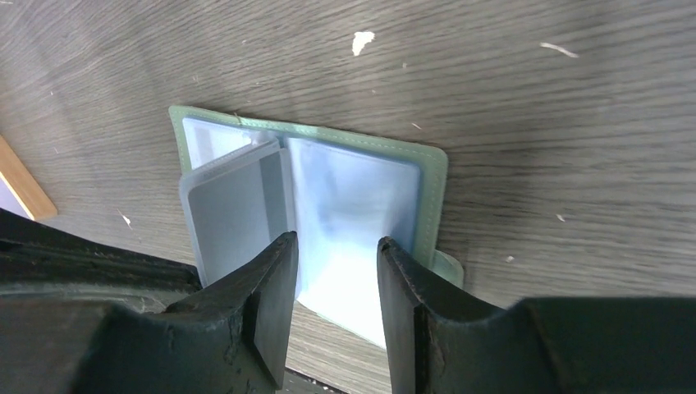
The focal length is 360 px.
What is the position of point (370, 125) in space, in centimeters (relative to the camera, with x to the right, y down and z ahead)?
(1.1, -3.0, 14.1)

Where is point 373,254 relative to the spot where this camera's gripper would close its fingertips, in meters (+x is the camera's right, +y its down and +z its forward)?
(0.016, 0.006, 0.014)

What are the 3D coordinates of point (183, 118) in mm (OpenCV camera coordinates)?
(-94, -49, 207)

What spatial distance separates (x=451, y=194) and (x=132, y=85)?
21.4 cm

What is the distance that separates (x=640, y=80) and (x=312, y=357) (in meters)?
0.210

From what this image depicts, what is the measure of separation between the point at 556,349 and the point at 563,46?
96mm

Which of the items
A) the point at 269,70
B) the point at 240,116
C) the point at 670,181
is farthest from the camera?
the point at 240,116

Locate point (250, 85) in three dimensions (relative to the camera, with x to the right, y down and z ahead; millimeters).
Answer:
(-45, -55, 170)

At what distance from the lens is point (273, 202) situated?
167 mm

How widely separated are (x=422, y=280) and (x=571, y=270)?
0.197 ft

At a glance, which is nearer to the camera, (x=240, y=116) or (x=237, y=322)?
(x=237, y=322)

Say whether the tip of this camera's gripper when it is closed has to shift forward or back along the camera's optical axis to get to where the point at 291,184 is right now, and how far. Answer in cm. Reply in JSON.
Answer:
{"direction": "forward", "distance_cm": 2.7}

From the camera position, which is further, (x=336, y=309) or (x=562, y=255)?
(x=336, y=309)

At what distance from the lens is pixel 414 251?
14.9 centimetres

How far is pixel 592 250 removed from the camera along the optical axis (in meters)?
0.112

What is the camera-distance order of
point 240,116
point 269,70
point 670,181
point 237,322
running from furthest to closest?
point 240,116
point 269,70
point 670,181
point 237,322

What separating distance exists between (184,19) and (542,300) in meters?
0.204

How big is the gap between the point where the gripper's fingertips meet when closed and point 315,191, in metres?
0.032

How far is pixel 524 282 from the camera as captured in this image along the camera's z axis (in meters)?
0.128

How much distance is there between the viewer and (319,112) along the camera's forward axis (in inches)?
5.99

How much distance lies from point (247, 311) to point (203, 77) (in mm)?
153

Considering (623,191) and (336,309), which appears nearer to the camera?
(623,191)

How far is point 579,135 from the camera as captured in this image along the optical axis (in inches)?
4.05

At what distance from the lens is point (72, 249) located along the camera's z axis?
124 millimetres

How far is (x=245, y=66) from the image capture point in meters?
0.167

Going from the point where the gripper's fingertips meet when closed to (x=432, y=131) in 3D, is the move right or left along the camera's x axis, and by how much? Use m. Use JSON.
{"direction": "right", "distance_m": 0.035}

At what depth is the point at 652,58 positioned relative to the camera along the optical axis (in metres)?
0.089
